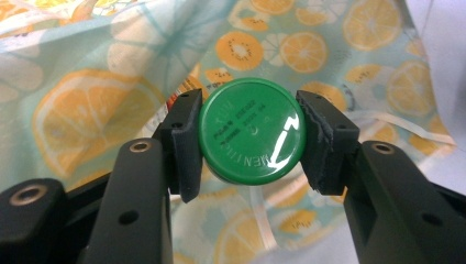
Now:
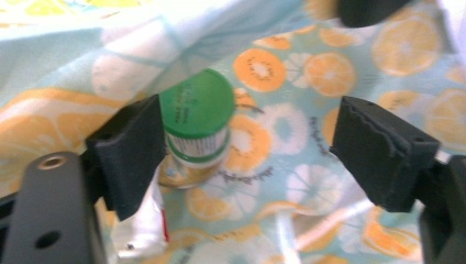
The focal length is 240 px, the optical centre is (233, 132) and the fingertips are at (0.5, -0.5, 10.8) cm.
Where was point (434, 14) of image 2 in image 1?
out of view
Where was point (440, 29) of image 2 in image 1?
[399, 5]
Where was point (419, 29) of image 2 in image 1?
[382, 6]
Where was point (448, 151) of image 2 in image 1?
[406, 117]
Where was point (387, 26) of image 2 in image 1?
[355, 4]
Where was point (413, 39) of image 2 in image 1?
[378, 15]
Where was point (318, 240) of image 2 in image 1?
[290, 197]
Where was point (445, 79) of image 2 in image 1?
[405, 52]
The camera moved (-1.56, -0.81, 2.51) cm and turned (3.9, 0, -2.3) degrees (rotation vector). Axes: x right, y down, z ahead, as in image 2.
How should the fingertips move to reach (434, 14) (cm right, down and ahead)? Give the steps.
Match in image 1: out of view, so can't triangulate
Estimated depth ≈ 19.6 cm
Right of the camera ≈ 16.7 cm
Down from the camera ≈ -9.7 cm
Offset = (right, down, depth) - fingertips = (16.7, -9.7, 19.6) - (0.5, -0.5, 10.8) = (16.2, -9.2, 8.8) cm
If I closed now, would that point be between the fingertips? no
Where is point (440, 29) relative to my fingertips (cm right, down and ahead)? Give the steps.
Match in image 1: (399, 5)
Lens distortion: small
With the camera's turn undone = (399, 5) rotated by (-3.9, 0, 2.3) degrees = (398, 32)
Disparity in x = 398 - 440 = -42 px
Pixels from centre = 398 - 233 = 165 px
Depth = (focal length · move right - pixels from centre · move ahead) / disparity = (240 · (-1.56) - 165 · 2.51) / (-42) = (-374.4 - 414.15) / (-42) = -788.55 / (-42) = 18.8 cm
Right of the camera ≈ 16.4 cm
Down from the camera ≈ -8.2 cm
Offset = (right, down, depth) - fingertips = (16.4, -8.2, 18.8) - (0.5, -0.5, 10.8) = (15.9, -7.7, 8.0) cm
If I closed now, would that point be between the fingertips? no
